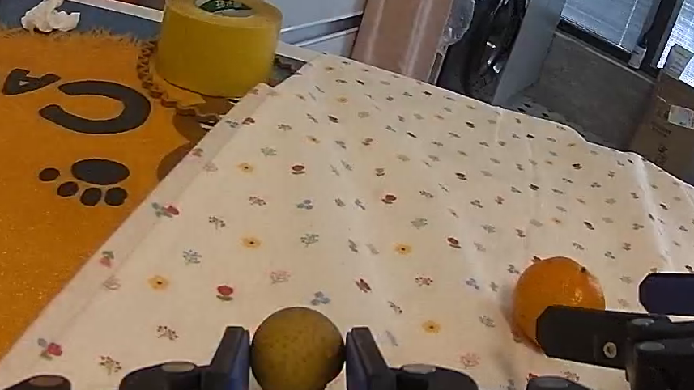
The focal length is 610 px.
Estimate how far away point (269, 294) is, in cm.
23.3
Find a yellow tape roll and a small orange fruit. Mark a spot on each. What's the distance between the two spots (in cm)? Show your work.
Yellow tape roll: at (219, 36), depth ≈ 36.1 cm
Small orange fruit: at (551, 281), depth ≈ 24.1 cm
Gap in the image plane ≈ 20.8 cm
Depth gap = 36.1 - 24.1 = 12.0 cm
Straight-line distance = sqrt(gap in the image plane^2 + depth gap^2) = sqrt(20.8^2 + 12.0^2) = 24.0 cm
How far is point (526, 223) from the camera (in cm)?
33.2
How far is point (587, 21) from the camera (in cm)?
253.8
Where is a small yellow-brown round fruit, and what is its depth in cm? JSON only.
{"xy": [295, 343], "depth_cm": 14.8}
